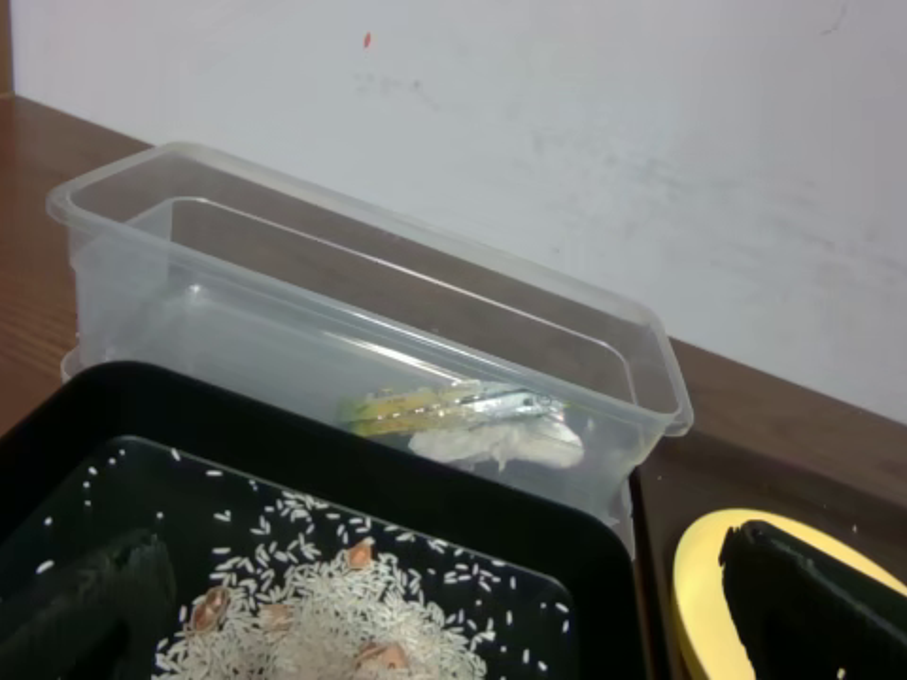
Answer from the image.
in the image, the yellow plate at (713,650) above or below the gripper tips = below
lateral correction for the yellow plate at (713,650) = right
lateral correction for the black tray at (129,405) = left
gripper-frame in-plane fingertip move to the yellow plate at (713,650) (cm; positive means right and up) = (13.3, -19.5)
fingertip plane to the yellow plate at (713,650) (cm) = 13.1
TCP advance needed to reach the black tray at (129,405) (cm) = 17.7
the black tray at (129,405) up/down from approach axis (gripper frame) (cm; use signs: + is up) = -8.3
